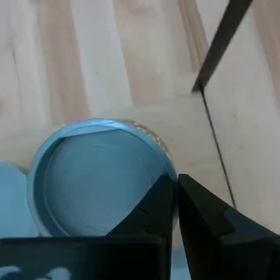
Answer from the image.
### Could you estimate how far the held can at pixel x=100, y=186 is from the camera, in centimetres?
11.7 centimetres

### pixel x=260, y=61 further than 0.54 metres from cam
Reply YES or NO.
NO

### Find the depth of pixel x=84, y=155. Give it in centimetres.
11.5 centimetres

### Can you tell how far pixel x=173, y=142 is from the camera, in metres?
0.196 metres

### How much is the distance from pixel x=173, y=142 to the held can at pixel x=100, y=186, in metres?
0.093 metres

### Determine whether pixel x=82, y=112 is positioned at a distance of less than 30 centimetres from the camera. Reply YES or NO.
YES

